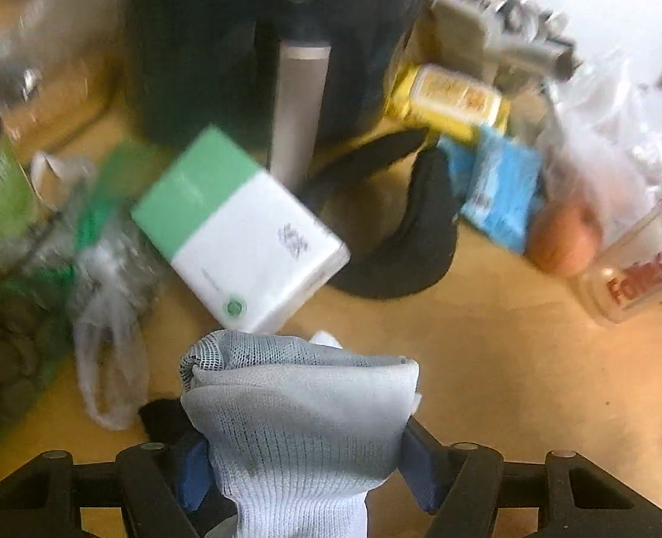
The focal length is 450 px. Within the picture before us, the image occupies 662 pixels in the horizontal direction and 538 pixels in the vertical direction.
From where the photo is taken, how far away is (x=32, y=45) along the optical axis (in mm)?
373

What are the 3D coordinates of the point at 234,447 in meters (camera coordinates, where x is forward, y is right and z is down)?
(0.118, -0.028, 0.051)

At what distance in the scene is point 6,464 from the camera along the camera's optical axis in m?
0.228

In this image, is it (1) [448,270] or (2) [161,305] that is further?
(1) [448,270]

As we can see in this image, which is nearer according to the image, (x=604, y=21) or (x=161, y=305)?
(x=161, y=305)

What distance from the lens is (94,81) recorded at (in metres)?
0.394

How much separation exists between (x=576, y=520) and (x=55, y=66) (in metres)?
0.543

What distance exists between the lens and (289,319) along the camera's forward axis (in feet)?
1.091

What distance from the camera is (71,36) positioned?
0.389 metres

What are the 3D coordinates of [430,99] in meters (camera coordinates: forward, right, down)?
(0.459, 0.109, -0.188)

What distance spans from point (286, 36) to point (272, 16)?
0.017 metres

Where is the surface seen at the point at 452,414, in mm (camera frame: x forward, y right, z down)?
(323, 95, 110)

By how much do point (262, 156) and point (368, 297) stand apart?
137 mm

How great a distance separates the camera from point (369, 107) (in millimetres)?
398

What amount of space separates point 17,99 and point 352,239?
385 mm

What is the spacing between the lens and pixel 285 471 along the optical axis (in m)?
0.118

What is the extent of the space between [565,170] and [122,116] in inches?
18.52

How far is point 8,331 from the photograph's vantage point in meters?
0.239

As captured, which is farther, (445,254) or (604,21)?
(604,21)

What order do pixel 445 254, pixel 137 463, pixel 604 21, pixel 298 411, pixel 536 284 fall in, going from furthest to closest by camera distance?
1. pixel 604 21
2. pixel 536 284
3. pixel 445 254
4. pixel 298 411
5. pixel 137 463

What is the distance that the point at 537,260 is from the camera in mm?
408

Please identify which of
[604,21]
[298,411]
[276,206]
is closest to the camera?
[298,411]

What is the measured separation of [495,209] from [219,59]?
10.96 inches
